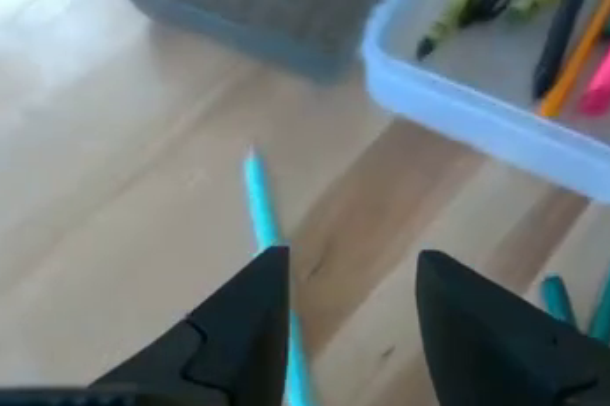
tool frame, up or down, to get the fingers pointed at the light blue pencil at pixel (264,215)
down
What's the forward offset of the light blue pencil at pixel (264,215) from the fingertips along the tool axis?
approximately 11.8 centimetres
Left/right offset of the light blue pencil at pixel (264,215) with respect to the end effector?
left by 2.9 centimetres
